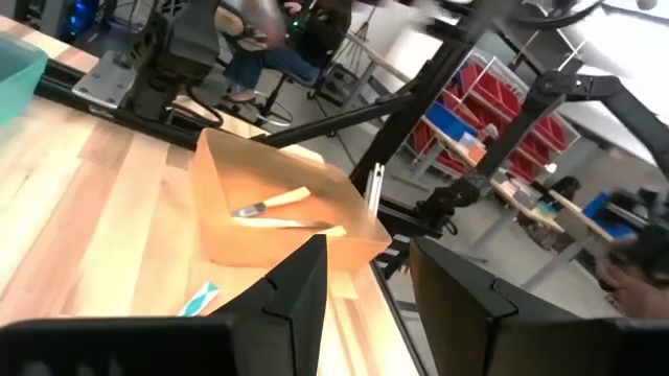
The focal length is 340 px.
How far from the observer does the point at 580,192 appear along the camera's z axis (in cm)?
481.7

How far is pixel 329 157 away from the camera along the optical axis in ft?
10.598

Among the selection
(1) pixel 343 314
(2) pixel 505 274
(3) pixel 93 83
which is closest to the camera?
(1) pixel 343 314

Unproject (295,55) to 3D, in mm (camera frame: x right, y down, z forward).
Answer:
(-285, -903, 2251)

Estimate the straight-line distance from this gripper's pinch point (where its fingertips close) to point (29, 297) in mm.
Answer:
265

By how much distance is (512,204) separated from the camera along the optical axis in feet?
9.299

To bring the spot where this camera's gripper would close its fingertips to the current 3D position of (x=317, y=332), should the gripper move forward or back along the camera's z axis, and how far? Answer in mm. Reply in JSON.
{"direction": "back", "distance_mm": 26}

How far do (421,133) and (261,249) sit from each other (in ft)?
13.801

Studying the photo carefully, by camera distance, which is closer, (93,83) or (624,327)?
(624,327)

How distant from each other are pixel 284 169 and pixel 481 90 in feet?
14.398

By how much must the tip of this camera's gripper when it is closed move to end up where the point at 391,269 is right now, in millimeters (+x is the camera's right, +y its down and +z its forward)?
(113, 163, 671)

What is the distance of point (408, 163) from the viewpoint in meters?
4.491

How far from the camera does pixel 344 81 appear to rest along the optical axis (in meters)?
4.525

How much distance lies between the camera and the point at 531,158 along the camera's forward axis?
16.525 feet

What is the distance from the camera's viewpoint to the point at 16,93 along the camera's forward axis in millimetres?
327

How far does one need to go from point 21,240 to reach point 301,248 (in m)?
0.290

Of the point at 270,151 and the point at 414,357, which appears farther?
the point at 270,151

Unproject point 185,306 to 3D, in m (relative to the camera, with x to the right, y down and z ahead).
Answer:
(-0.134, 0.101, 0.295)

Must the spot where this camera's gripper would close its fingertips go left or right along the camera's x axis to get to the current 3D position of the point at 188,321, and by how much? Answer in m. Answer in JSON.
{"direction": "left", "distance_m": 0.026}

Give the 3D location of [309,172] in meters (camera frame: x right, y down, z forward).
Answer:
(-0.047, -0.031, 0.567)

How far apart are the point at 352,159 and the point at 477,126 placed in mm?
1751

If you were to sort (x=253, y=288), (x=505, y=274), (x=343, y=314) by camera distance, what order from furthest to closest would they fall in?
(x=505, y=274) > (x=343, y=314) > (x=253, y=288)

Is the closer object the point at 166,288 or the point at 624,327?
the point at 624,327

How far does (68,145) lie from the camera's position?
364 millimetres

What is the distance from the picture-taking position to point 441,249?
9.3 centimetres

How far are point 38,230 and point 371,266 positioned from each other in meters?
0.398

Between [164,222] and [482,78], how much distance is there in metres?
4.612
